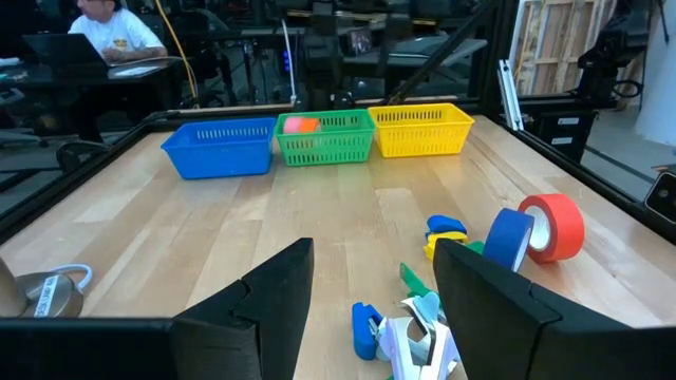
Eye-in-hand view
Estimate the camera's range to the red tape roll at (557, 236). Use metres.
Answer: 0.292 metres
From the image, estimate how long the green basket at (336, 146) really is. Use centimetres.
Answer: 13.8 centimetres
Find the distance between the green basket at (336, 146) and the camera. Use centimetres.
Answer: 50.7 centimetres
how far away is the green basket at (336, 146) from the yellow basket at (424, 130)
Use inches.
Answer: 5.3 inches
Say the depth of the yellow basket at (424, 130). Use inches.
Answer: 20.4 inches
